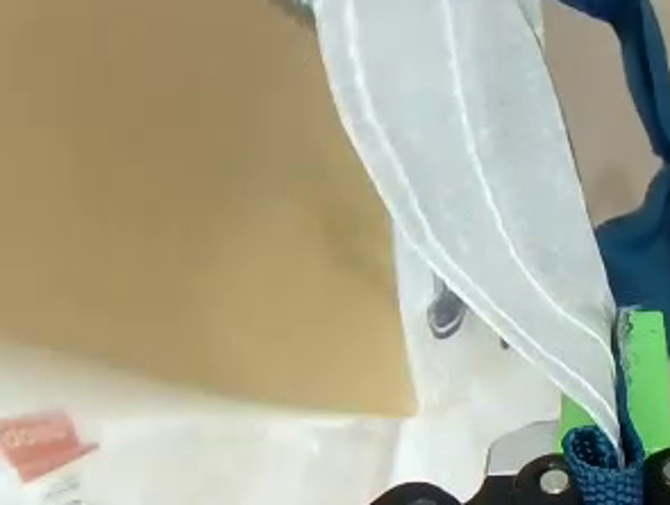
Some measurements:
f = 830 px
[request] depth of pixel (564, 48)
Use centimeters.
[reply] Roughly 30.0 centimeters
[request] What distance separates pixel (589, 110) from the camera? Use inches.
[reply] Roughly 11.8 inches
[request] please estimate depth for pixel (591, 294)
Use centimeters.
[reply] Roughly 12.3 centimeters
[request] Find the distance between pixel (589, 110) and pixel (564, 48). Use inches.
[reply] Roughly 1.0 inches
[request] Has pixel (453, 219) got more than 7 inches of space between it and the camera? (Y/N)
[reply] N
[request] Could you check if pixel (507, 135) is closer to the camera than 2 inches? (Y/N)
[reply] N
